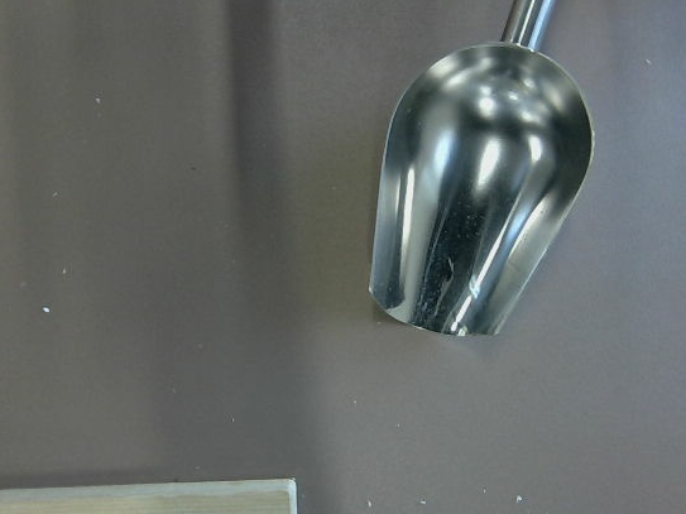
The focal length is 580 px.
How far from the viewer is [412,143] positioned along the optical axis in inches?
11.24

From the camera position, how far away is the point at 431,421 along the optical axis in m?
0.320

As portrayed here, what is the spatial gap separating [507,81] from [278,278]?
15.7 cm

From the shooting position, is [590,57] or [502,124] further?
[590,57]

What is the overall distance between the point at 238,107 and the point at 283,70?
0.033 m

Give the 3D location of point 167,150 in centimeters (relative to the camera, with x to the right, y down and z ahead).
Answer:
(-9.7, -5.9, 32.5)

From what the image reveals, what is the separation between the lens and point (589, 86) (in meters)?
0.315

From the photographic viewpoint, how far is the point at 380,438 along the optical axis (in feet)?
1.055

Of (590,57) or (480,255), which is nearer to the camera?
(480,255)

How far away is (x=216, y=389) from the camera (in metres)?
0.325

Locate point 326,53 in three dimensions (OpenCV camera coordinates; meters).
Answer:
(-0.009, -0.112, 0.321)

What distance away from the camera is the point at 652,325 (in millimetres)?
315

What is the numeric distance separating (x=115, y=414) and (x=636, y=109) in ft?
1.088

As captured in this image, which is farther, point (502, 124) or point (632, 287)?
point (632, 287)

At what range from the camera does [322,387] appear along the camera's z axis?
1.058ft

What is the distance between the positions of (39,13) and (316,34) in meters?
0.155

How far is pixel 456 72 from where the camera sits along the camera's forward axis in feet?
0.920

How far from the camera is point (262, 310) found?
12.74 inches

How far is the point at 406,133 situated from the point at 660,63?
0.152 m

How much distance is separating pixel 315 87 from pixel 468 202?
0.348 ft

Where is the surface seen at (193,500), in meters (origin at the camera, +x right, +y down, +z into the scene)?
(-0.078, 0.128, 0.310)
